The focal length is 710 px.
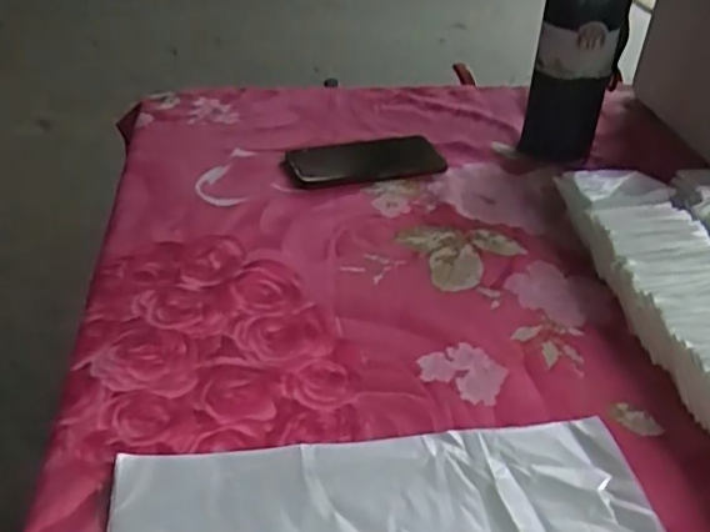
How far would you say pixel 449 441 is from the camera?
449 mm

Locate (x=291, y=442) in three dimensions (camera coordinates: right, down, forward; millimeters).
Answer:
(-40, 113, 450)

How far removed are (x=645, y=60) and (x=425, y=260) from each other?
50.1cm

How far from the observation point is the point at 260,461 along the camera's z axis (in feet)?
1.42

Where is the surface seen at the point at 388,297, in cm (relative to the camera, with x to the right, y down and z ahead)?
(2.7, 2.6, 57.0)

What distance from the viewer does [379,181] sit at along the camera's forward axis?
70.3 centimetres

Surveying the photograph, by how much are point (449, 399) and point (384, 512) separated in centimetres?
10.7

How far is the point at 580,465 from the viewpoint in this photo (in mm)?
436

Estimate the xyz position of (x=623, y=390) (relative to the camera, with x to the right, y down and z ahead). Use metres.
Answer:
(0.189, 0.087, 0.497)

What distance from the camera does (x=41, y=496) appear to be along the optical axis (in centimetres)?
41.6

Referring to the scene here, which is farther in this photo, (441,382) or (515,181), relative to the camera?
(515,181)

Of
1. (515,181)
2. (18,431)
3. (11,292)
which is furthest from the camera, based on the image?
(11,292)

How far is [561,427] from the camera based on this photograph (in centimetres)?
46.1

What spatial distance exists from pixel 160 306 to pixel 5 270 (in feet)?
4.27

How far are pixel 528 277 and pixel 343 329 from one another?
170mm

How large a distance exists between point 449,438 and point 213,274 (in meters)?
0.25

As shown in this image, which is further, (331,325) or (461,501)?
(331,325)

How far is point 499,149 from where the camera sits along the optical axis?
0.75 metres

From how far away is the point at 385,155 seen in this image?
28.88 inches

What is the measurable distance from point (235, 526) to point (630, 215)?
415 mm

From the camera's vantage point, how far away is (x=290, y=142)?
0.78 metres

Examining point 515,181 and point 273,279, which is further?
point 515,181

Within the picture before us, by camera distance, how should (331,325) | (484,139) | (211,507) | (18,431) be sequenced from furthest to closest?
(18,431)
(484,139)
(331,325)
(211,507)
